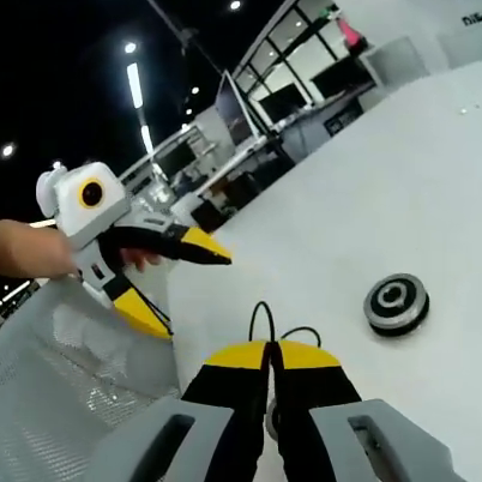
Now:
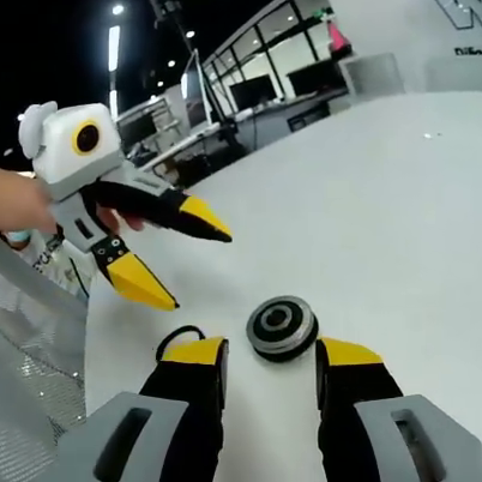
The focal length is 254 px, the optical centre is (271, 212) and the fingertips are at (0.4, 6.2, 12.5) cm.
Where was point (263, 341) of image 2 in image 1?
[379, 320]
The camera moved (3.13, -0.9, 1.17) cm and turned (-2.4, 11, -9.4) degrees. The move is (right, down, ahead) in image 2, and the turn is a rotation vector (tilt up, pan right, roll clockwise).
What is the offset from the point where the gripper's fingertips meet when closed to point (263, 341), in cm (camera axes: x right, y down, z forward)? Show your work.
Match in image 1: (379, 320)
Lens distortion: too large to triangulate
Depth ~ 13.2 cm
Right of the camera ~ -0.5 cm
Down from the camera ~ 7.3 cm
From the fingertips = (right, down, depth) - fingertips = (-0.5, 7.3, 13.2) - (0.4, 6.2, 12.5) = (-0.9, 1.1, 0.7) cm
Between the fingers? maybe
